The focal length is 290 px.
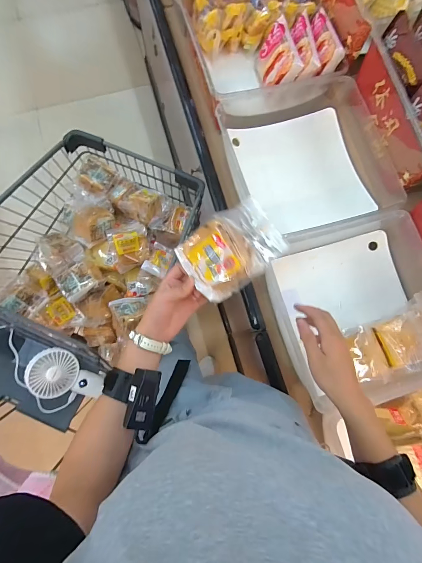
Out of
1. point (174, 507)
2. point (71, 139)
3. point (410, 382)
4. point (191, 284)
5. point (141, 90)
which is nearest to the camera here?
point (174, 507)

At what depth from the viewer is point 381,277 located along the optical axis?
0.597 m

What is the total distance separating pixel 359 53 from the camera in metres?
0.600

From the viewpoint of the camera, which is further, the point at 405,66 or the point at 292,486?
the point at 405,66

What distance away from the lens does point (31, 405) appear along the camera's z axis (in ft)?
1.906

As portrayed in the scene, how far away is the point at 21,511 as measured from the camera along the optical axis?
0.247 meters

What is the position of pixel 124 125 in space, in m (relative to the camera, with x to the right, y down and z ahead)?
(-0.447, -0.803, 1.506)

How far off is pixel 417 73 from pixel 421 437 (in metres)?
0.601

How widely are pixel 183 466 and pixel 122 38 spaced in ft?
6.615

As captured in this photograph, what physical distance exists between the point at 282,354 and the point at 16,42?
2370 mm

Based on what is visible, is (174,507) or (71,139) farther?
(71,139)

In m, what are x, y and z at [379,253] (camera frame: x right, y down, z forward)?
(0.349, -0.058, 0.603)

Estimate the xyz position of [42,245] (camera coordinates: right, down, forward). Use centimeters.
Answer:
(-43.5, -9.2, 75.2)

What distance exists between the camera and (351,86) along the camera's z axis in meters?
0.605

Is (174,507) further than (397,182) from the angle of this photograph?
No

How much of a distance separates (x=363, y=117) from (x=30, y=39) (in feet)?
7.009

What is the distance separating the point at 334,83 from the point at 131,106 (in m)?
1.238

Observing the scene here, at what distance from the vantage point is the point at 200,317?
1.362m

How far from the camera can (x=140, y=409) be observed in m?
0.349

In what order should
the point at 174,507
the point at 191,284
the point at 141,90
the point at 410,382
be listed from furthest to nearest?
the point at 141,90 > the point at 410,382 > the point at 191,284 > the point at 174,507

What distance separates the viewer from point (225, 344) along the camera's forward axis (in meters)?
1.296

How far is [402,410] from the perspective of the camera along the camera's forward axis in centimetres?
50.9

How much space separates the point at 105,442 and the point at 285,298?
0.412 m
